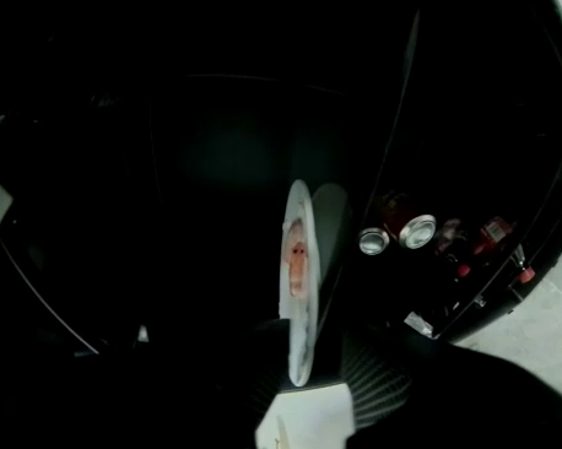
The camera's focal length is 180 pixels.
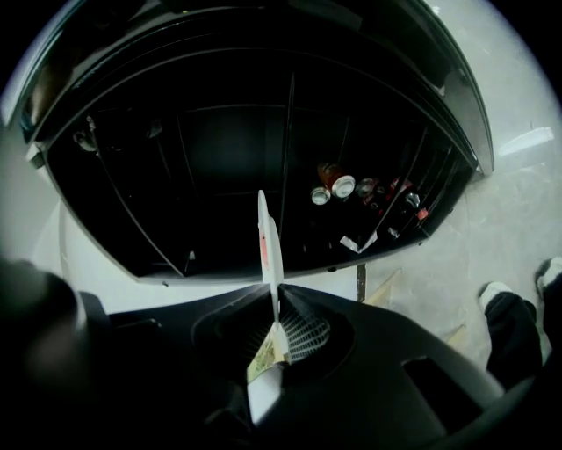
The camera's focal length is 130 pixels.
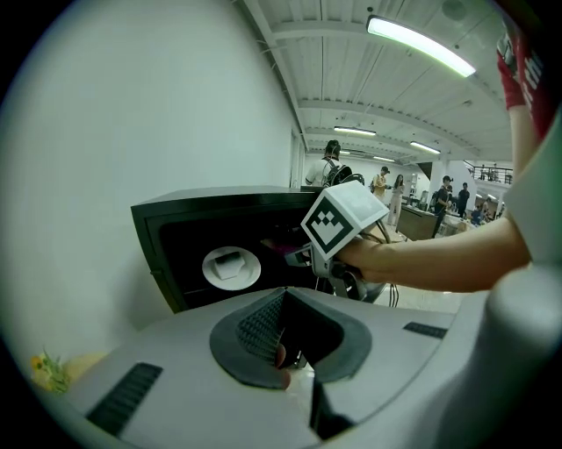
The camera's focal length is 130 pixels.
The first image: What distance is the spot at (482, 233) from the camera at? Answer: Approximately 222 millimeters.
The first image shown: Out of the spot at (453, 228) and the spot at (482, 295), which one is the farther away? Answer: The spot at (482, 295) is deeper.
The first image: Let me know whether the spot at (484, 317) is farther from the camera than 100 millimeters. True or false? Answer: true
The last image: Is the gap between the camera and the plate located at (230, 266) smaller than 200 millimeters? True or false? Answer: false
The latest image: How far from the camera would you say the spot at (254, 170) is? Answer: 1334 millimeters from the camera.
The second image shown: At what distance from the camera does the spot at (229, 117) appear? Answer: It's about 247 millimeters away.
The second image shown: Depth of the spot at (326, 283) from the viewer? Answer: Estimated at 772 millimeters.
